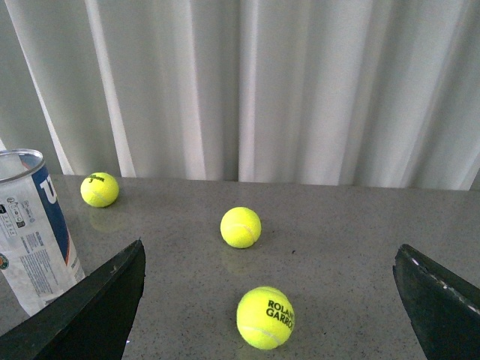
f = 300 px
Tell me whether the hand should shift up or down, as the wrist camera sees it, to point at the tennis ball @ (265, 316).
Answer:
down
Give the up/down error between the gripper's forward axis and the tennis can @ (40, 266), measured in the wrist camera view.
Answer:
0.17 meters down
How far is the tennis ball @ (265, 316) laterally from where the fingertips are?
Answer:
0.02 meters right
Along the approach axis only, how far from the fingertips to the tennis ball @ (265, 316)?
Answer:
around 0.13 meters
Is the tennis can @ (40, 266) on the gripper's right or left side?
Answer:
left
Robot, how far forward along the gripper's axis is the tennis can @ (40, 266) from your fingertips?
Answer:
around 0.16 meters
